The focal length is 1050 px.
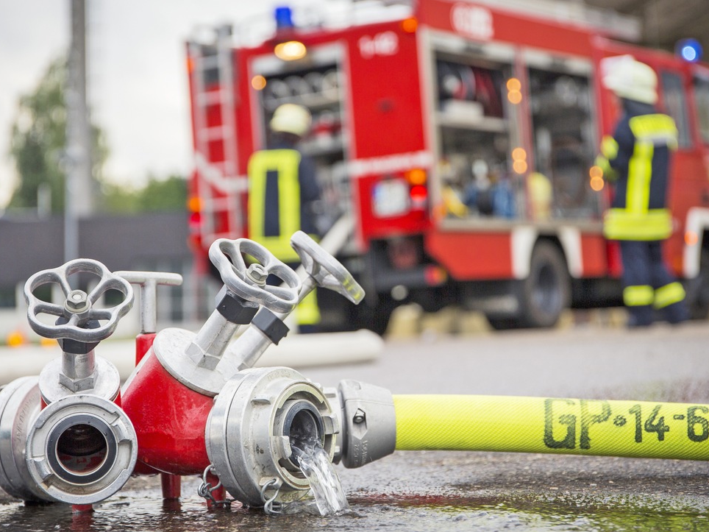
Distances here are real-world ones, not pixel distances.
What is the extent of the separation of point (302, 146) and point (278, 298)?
7.20 m

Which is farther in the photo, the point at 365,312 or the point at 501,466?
the point at 365,312

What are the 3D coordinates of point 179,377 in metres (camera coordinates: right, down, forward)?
(-0.39, 0.25, 2.33)

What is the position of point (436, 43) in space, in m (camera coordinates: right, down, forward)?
(0.68, -1.86, 8.75)

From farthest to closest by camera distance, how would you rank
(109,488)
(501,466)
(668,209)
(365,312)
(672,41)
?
1. (672,41)
2. (365,312)
3. (668,209)
4. (501,466)
5. (109,488)

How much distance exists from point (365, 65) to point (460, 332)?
4.57 metres

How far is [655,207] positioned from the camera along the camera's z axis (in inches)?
328

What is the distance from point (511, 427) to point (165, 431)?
85 cm

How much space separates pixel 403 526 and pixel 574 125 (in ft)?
29.0

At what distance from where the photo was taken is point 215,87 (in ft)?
30.7

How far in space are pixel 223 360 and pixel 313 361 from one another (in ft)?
11.4

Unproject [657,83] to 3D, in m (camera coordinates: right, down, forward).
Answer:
(3.05, -1.83, 10.56)

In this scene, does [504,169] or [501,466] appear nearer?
[501,466]

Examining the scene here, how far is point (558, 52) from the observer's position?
10057mm

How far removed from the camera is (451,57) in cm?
909

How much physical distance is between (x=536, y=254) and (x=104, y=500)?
7.66m

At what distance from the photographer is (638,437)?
2529mm

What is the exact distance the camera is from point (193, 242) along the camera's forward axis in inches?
373

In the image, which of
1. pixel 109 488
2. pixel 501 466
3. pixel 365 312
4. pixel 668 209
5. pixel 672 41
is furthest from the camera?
pixel 672 41

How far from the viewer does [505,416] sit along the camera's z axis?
8.56 feet

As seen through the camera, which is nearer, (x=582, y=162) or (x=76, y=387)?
(x=76, y=387)

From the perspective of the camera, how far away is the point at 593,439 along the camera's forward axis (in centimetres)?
254

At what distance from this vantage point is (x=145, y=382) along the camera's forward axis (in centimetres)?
237
